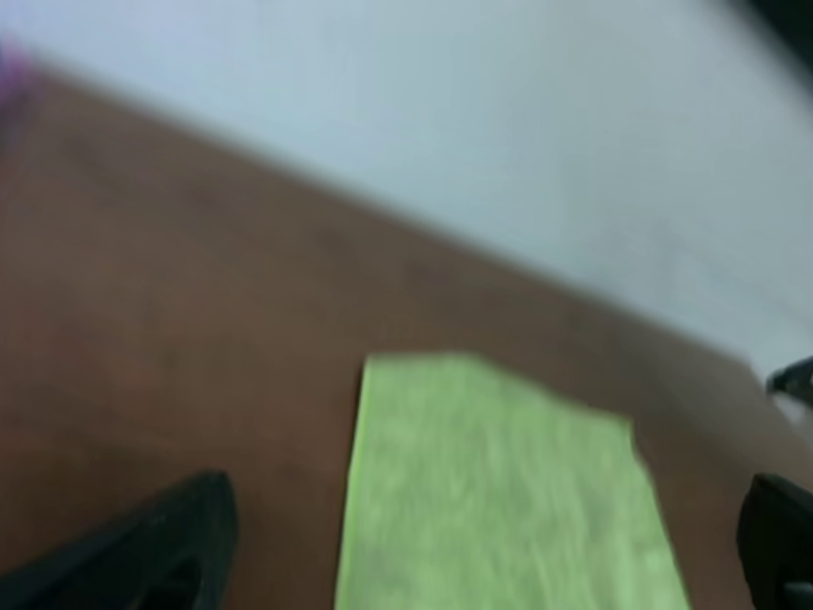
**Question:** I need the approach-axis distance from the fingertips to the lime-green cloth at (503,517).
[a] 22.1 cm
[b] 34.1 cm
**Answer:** [a] 22.1 cm

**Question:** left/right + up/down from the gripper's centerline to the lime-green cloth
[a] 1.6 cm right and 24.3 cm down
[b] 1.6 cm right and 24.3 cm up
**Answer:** [a] 1.6 cm right and 24.3 cm down

